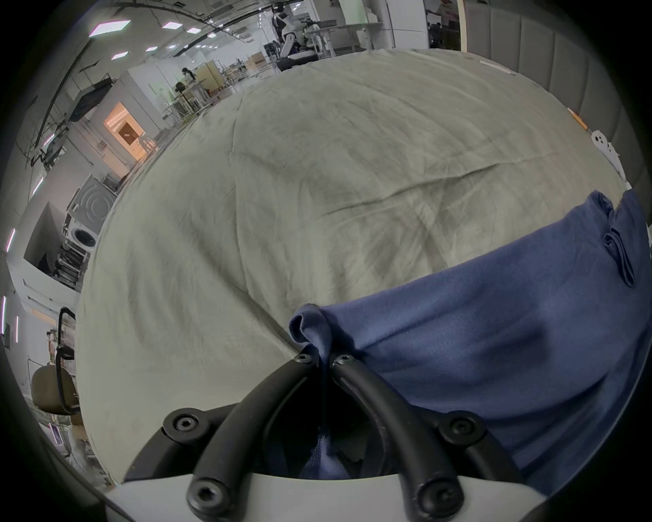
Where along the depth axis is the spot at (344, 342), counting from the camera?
Maybe 3.8 inches.
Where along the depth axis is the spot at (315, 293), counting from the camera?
Maybe 3.7 inches.
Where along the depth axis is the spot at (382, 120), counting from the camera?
Maybe 5.8 inches.
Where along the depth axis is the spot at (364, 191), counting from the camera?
Maybe 4.5 inches.
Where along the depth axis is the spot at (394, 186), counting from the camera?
Maybe 4.4 inches.
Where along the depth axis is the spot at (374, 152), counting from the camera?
Maybe 5.1 inches.
